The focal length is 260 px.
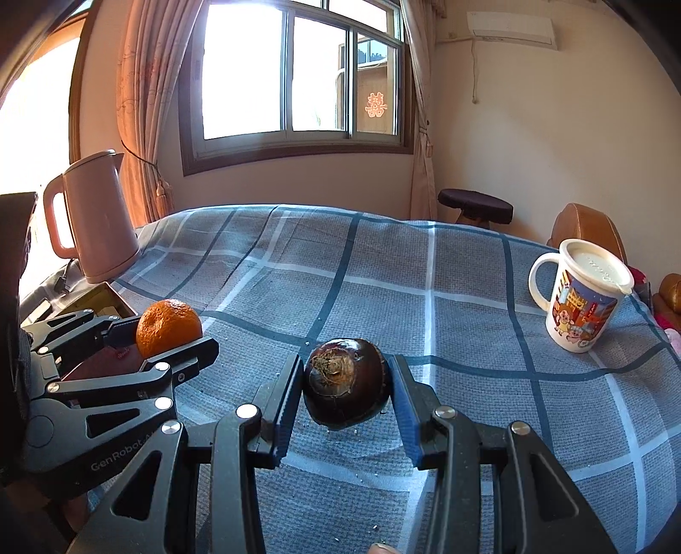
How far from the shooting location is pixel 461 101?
66.04 inches

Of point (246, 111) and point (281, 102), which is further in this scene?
point (281, 102)

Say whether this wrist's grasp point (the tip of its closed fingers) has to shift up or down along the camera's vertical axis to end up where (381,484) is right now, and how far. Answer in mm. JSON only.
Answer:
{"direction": "down", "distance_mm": 73}

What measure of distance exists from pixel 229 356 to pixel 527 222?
93.59 inches

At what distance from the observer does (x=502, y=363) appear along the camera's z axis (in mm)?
195

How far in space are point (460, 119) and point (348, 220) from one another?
2291 millimetres

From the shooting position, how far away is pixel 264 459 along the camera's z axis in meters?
0.062

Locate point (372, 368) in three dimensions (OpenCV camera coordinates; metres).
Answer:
(0.012, 0.031, 0.106)

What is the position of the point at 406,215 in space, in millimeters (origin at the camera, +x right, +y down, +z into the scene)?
(575, -710, 2260)

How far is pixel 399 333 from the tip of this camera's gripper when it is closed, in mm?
113

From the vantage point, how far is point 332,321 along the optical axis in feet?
0.809

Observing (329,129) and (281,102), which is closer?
(281,102)

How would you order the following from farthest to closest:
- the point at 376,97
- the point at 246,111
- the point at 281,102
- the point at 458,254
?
the point at 376,97
the point at 281,102
the point at 246,111
the point at 458,254

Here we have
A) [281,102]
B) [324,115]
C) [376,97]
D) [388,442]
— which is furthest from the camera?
[376,97]

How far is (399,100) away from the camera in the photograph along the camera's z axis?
1672 mm

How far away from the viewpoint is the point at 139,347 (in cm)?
11.9

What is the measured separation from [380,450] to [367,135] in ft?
6.464

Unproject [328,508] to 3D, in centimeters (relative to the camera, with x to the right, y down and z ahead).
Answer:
(-0.8, 11.8, 10.8)

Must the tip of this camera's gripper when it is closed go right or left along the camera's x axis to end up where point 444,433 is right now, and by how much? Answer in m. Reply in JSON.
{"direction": "right", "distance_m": 0.030}

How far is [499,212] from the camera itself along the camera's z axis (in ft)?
4.997

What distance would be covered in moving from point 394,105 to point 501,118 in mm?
925

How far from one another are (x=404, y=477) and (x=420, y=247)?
25.5cm

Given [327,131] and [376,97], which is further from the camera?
[376,97]

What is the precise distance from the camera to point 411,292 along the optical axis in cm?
28.3

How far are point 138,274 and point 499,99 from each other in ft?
8.319

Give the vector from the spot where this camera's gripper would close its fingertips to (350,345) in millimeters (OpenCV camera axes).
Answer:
(2, -13, -15)

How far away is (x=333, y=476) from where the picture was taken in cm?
12.5
